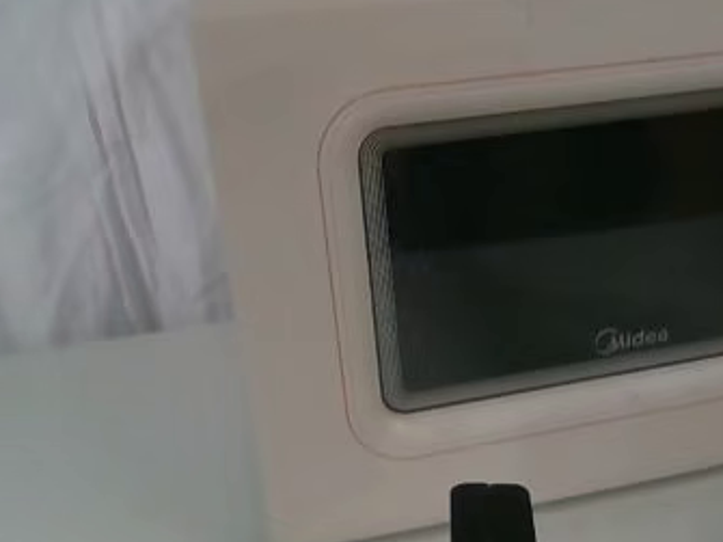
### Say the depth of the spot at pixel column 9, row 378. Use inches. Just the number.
23.5

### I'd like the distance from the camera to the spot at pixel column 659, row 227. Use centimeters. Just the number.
35.6

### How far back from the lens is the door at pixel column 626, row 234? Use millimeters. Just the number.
354

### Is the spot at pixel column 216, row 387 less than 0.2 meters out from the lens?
no

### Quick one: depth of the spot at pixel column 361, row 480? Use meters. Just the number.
0.379

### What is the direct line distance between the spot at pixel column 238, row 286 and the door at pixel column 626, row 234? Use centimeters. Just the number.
16.1

